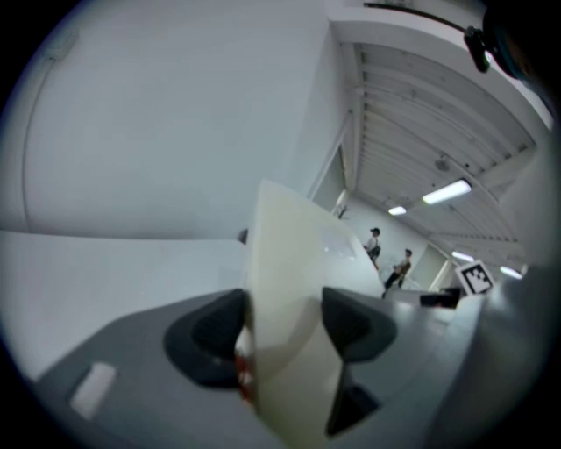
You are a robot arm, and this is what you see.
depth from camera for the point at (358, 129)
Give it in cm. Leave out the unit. 144.5
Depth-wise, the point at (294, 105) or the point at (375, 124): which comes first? point at (294, 105)
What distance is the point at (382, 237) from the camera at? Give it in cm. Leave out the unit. 408.9
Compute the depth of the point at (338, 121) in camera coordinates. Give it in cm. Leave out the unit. 116.8
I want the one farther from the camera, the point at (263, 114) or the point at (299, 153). point at (299, 153)
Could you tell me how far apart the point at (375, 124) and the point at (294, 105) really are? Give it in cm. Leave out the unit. 158.1
